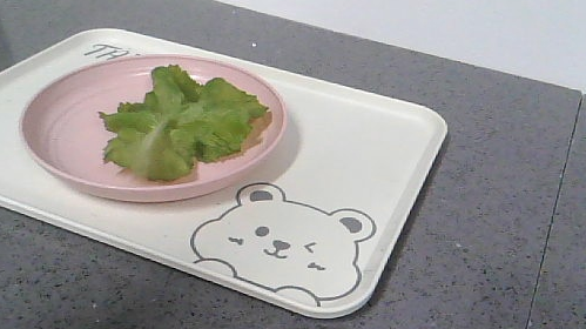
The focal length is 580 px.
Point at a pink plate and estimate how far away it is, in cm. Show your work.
Pixel: (65, 135)
Edge pixels: (21, 128), (284, 128)
Size in the image = 284 − 21 = 263 px
Actual size ≈ 19.2 cm
Depth = focal length × actual size / size in the image = 580 × 19.2 / 263 = 42.3 cm
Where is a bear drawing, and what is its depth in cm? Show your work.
Pixel: (295, 249)
Edge pixels: (210, 220), (357, 265)
Size in the image = √((357 − 210)² + (265 − 220)²) = 154 px
Actual size ≈ 10.6 cm
Depth = focal length × actual size / size in the image = 580 × 10.6 / 154 = 39.9 cm
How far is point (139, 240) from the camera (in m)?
0.379
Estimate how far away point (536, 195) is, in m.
0.460
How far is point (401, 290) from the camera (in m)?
0.368
